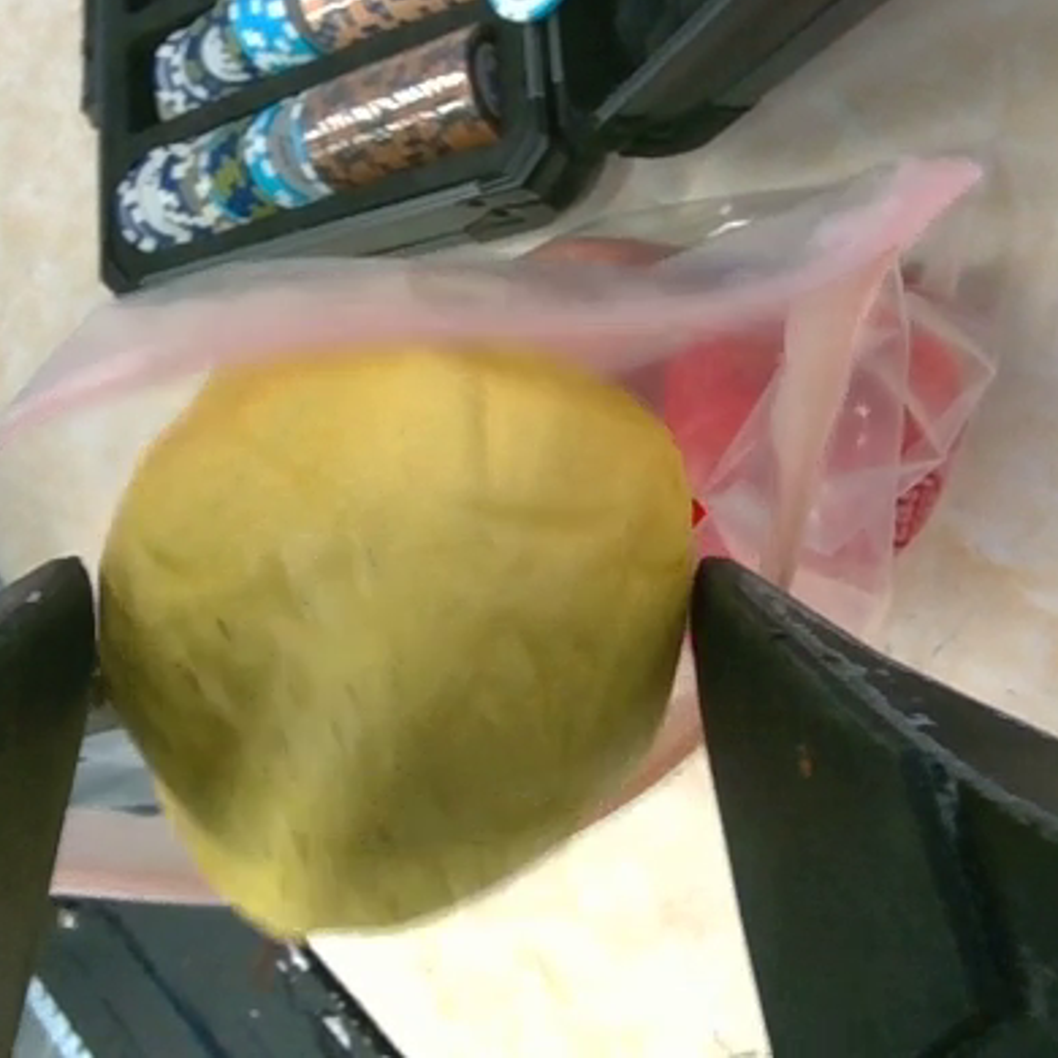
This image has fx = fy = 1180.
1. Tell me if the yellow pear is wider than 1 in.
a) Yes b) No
a
